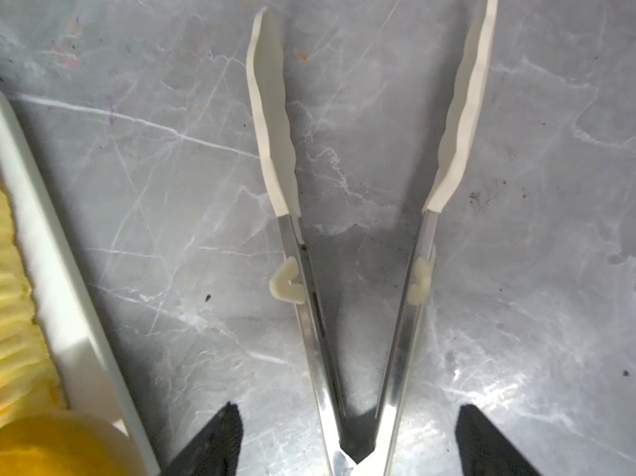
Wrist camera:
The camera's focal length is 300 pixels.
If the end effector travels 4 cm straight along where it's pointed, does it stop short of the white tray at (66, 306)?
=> Yes
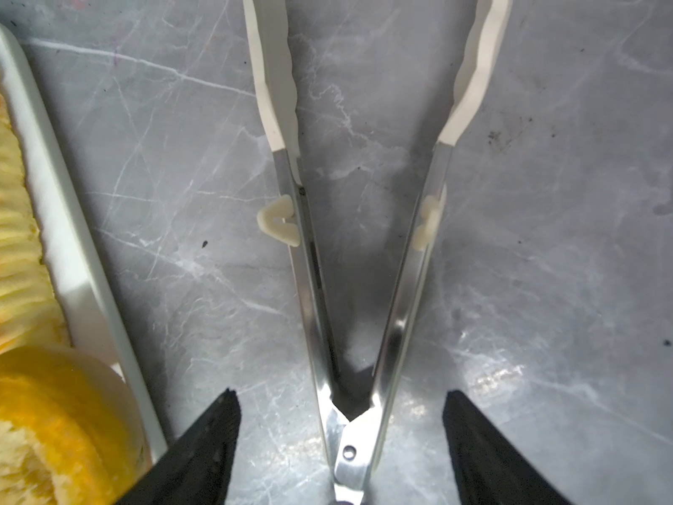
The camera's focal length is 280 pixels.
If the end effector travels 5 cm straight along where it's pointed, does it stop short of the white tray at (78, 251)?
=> Yes
